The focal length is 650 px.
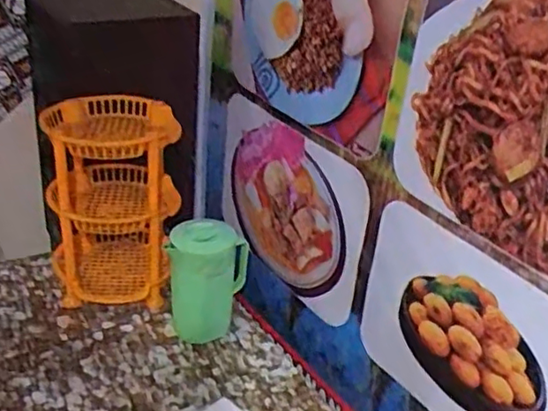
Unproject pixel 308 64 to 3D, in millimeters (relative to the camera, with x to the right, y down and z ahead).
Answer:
(75, -304, 1409)

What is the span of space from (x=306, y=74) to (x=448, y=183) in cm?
43.6

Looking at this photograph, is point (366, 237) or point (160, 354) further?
point (366, 237)

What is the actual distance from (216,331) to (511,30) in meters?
0.700

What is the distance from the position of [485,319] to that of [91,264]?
759mm

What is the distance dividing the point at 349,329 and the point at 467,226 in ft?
1.701

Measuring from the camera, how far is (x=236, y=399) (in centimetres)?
103.6

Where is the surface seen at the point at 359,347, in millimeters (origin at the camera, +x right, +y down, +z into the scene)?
(206, 343, 1561)

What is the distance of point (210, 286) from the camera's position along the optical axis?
1.095 metres

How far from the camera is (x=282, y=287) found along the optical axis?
1.667 metres

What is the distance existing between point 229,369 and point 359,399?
0.620m

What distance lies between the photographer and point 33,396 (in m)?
1.021

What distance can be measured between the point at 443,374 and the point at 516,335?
251mm

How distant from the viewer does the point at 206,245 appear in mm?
1084

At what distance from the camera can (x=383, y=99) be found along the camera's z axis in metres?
1.289

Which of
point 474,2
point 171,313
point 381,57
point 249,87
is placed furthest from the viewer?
point 249,87

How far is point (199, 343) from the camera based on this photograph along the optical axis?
1.151m

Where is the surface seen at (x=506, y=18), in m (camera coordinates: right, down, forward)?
(0.362, -0.290, 0.997)

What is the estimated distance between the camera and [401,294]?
1.398 m

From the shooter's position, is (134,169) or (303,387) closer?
(303,387)

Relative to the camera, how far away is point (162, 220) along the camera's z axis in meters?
1.202

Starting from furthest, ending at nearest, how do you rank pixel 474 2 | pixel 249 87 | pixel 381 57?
pixel 249 87, pixel 381 57, pixel 474 2
